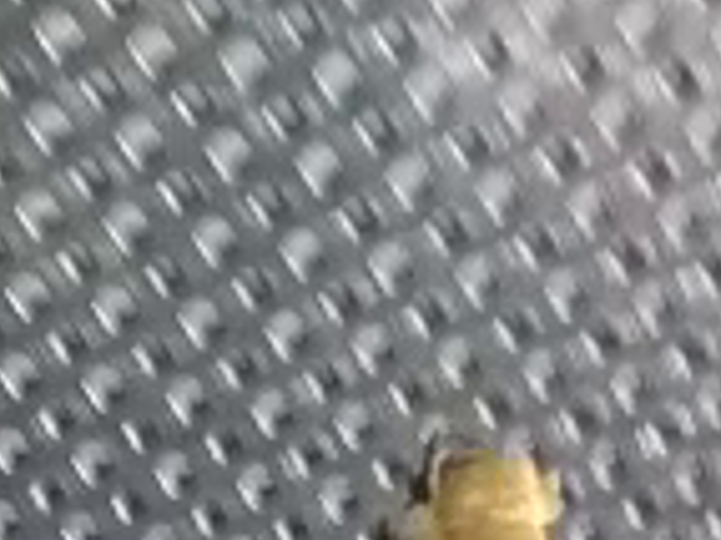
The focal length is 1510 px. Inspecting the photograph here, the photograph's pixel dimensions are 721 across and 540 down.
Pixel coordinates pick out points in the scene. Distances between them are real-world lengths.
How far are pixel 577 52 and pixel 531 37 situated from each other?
0.034 ft

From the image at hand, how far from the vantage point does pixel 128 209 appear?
0.333 metres

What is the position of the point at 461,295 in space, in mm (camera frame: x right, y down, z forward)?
(22, 6, 350)

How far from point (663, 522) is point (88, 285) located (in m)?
0.150

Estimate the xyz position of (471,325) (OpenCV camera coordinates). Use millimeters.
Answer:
(25, 13, 353)

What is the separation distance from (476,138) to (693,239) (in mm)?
54

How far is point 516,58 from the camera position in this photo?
0.331m

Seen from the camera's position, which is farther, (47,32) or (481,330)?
(481,330)

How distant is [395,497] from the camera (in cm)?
36.8

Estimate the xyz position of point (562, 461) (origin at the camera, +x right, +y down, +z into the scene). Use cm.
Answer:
(4.7, 4.5, 37.0)

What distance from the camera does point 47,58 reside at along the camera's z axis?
12.53 inches

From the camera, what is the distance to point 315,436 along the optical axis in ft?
1.182

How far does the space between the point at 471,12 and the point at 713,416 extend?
113 millimetres

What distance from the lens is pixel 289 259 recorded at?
34.3cm

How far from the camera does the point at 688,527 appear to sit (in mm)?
380

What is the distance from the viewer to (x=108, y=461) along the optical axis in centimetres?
35.8

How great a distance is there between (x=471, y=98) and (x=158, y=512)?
123 millimetres

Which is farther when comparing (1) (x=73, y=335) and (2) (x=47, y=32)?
(1) (x=73, y=335)

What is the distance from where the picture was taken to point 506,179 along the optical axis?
0.342 metres
